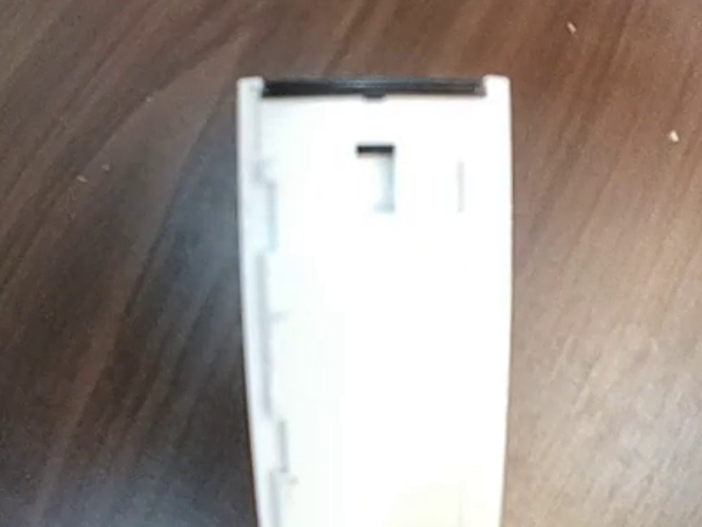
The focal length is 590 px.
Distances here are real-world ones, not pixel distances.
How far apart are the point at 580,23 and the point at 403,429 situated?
0.457 feet

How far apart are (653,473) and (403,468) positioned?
0.351 feet

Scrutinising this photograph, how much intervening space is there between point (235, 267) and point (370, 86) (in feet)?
0.284

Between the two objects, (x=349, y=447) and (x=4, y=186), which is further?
(x=4, y=186)

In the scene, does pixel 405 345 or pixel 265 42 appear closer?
pixel 405 345

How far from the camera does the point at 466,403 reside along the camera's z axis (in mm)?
60

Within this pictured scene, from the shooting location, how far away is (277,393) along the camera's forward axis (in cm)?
6.1

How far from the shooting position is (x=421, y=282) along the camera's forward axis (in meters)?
0.060

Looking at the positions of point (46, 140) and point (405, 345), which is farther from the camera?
point (46, 140)

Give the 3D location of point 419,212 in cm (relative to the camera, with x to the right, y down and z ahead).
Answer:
(0.7, -0.5, 6.0)

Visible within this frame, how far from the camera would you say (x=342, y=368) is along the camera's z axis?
0.061 meters

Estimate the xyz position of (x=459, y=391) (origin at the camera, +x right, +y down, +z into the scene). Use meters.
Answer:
(0.011, 0.013, 0.060)

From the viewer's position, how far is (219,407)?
0.133 m

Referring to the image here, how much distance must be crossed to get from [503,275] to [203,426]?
0.096 meters

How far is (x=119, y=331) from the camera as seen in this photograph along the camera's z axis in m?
0.135

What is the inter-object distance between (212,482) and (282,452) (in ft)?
0.263

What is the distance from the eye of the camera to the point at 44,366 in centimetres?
13.3

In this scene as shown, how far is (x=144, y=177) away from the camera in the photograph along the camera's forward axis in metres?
0.141

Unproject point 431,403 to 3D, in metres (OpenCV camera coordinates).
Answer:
(0.008, 0.015, 0.061)

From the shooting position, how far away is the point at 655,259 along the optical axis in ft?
0.463
